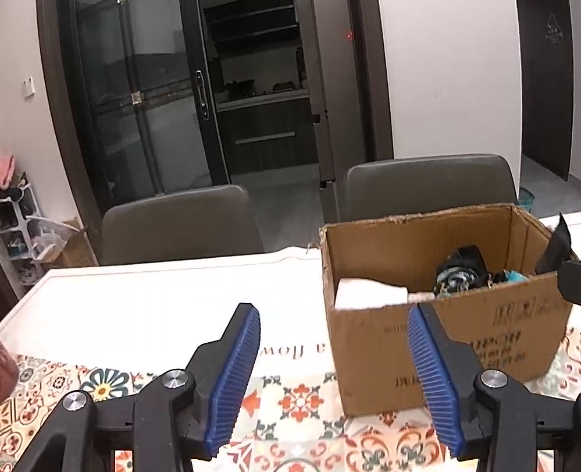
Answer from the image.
Question: Is the spot at pixel (122, 225) nearer than 2 feet to the camera or not? Reply YES or NO.
Answer: NO

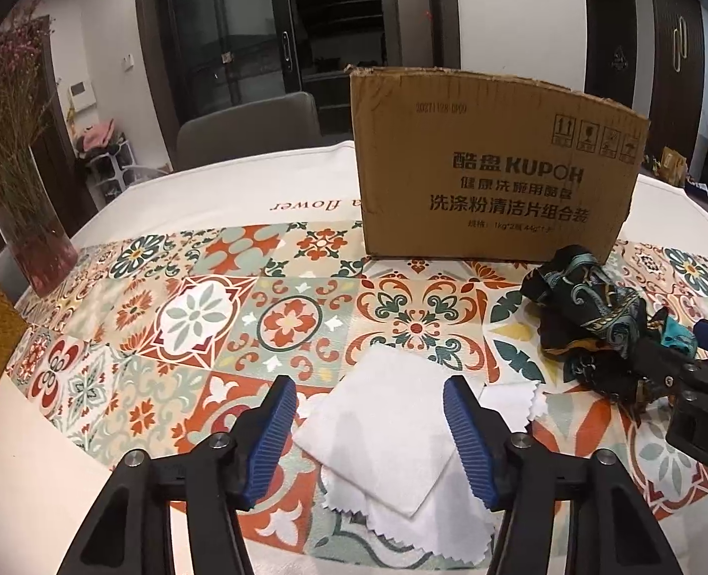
Question: Is the folded white cloth @ (387, 439) nearer than 0.9 feet to the camera or not? Reply YES or NO.
Answer: YES

